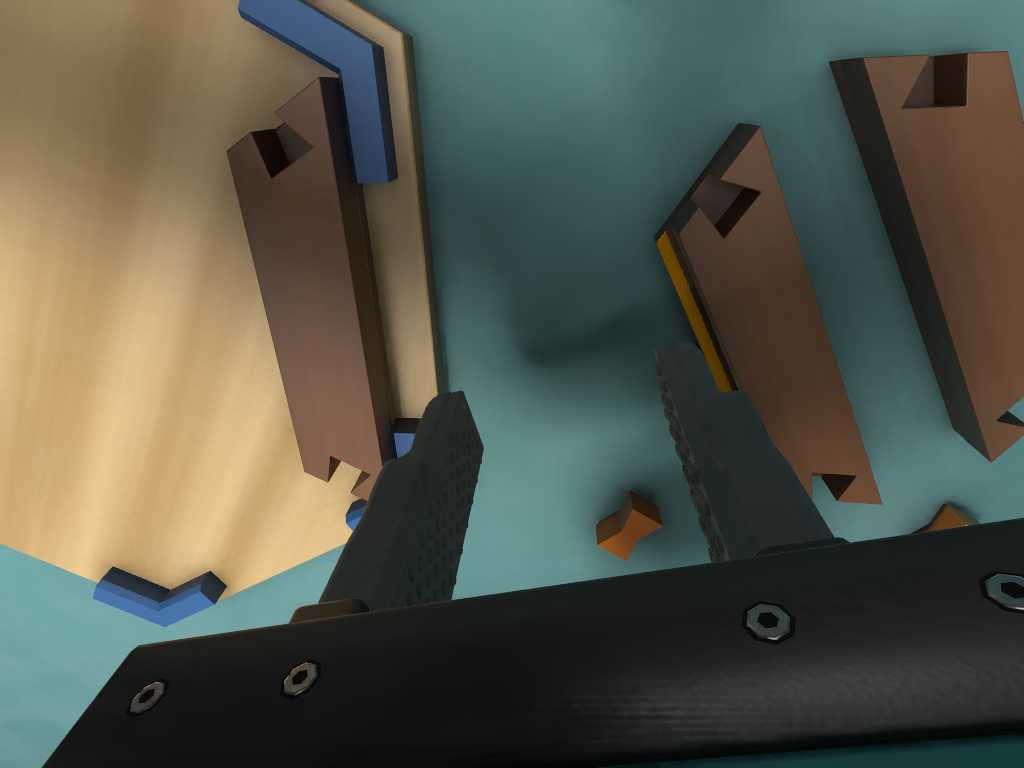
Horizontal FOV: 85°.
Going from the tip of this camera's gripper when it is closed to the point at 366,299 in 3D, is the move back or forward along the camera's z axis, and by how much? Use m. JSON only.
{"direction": "forward", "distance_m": 0.031}

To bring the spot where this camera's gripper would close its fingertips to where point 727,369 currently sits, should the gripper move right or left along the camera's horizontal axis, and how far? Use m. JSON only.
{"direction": "right", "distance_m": 0.064}

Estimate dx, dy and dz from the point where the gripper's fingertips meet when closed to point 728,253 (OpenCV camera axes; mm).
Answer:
(51, -44, 17)

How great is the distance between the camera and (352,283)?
0.560ft

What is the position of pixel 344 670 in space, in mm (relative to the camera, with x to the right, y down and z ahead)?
(-19, 32, 63)

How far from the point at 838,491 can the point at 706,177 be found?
0.410 ft

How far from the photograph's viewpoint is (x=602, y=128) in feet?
0.578

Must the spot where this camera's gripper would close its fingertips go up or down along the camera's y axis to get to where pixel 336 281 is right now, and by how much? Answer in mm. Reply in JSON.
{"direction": "up", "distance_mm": 36}

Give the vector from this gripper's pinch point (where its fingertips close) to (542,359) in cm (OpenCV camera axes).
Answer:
(-0.2, -1.4, 6.3)

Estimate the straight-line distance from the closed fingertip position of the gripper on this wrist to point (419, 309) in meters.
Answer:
0.071

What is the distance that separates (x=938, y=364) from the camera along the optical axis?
0.643 feet

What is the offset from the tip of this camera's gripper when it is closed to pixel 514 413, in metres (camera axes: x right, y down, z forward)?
(-0.013, 0.007, 0.075)

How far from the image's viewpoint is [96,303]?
20.6cm

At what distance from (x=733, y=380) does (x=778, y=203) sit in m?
0.067

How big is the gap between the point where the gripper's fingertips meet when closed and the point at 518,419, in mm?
77

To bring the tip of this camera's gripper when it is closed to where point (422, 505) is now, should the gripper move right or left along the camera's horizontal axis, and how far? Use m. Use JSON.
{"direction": "left", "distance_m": 0.032}

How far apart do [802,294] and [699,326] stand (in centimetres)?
3.4

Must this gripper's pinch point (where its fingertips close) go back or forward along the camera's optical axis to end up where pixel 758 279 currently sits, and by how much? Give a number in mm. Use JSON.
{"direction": "forward", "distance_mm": 20}

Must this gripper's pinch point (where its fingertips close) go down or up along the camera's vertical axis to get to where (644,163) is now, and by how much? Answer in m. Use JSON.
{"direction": "up", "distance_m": 0.075}

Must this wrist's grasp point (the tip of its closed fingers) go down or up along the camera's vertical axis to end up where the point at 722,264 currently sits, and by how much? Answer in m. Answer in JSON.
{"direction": "up", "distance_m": 0.041}
